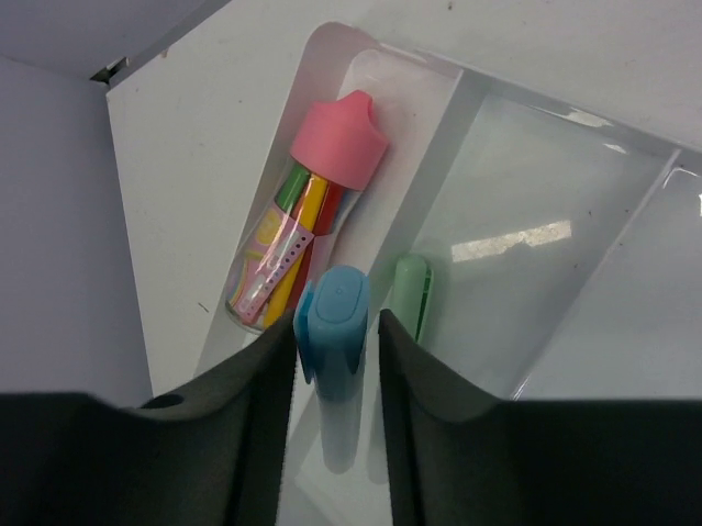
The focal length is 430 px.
Q: Which object, point (474,276) or point (177,32), has more distance to the camera? Answer in JSON.
A: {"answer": "point (177,32)"}
Q: Need the closer of point (36,196) and point (370,158) to the camera. Answer in JSON.
A: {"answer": "point (370,158)"}
Q: What is the depth value of point (281,305), in centimeters? Answer in JSON.
A: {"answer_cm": 23}
Q: Does point (143,228) fall at a range of less than 20 cm from the camera? Answer in JSON.
A: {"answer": false}
